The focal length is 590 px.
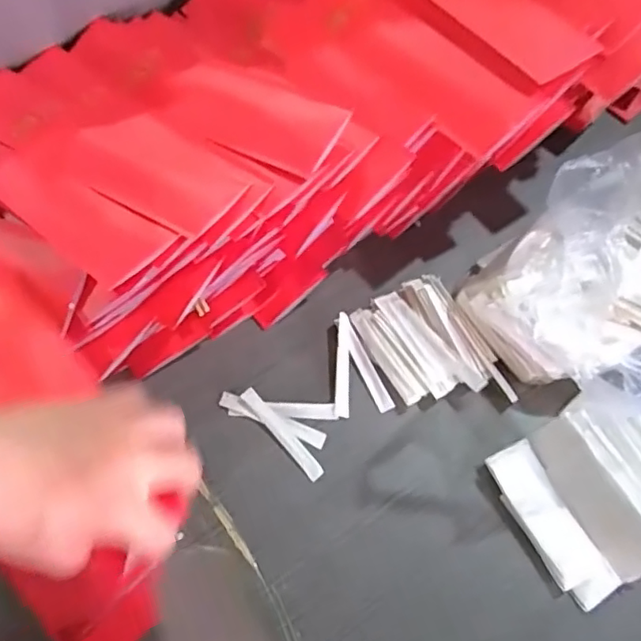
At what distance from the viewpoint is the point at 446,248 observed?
0.593m

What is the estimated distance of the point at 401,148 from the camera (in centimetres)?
50.3

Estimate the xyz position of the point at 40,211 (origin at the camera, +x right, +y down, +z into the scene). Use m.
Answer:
(-0.219, -0.084, 0.455)

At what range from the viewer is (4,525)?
0.259 m

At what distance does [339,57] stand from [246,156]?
13.8cm

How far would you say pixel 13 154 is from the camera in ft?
1.566

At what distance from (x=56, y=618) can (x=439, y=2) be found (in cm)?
58.1

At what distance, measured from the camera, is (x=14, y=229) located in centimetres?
46.2

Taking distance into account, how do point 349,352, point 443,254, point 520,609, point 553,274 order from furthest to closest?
1. point 443,254
2. point 349,352
3. point 553,274
4. point 520,609

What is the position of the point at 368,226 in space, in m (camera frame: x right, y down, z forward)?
(0.041, -0.082, 0.540)

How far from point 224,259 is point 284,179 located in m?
0.078

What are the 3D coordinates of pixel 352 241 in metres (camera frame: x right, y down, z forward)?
(0.028, -0.070, 0.551)

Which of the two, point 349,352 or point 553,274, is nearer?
point 553,274

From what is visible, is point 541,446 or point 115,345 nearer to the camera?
point 115,345

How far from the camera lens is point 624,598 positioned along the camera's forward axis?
44.5cm

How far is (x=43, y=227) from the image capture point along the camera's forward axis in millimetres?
454

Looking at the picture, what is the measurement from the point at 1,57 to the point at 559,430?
0.582 meters

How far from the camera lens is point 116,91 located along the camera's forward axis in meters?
0.522

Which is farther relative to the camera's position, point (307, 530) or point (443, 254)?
point (443, 254)

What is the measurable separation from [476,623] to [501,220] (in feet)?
1.258

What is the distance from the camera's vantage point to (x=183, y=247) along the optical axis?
440 mm

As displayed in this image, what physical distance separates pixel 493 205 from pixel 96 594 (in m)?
0.506

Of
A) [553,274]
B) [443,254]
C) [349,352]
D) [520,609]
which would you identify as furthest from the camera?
[443,254]
